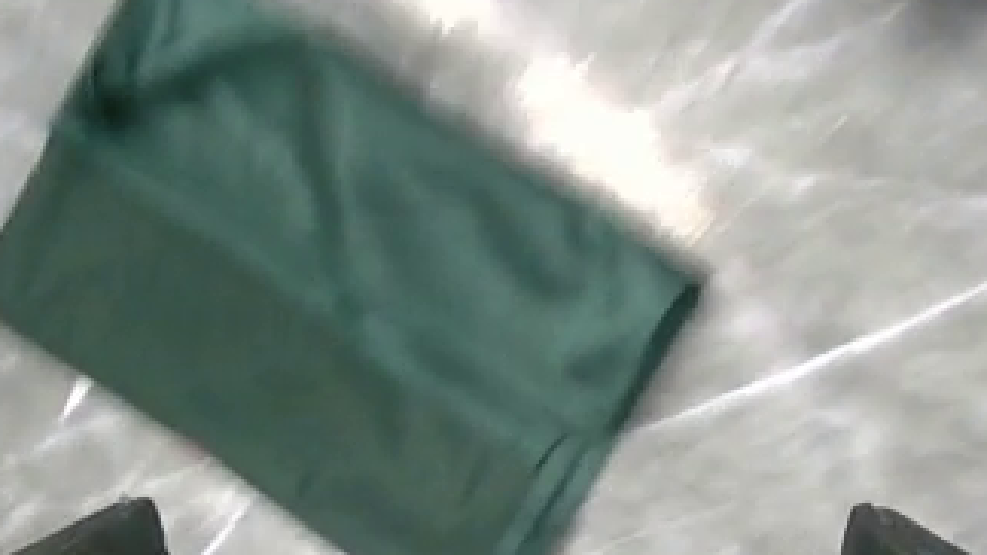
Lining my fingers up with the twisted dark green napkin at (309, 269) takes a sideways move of 8.1 centimeters left.
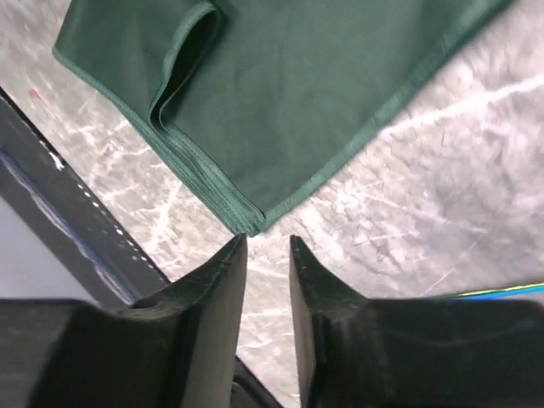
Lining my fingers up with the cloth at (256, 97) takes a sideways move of 1.2 centimeters left.
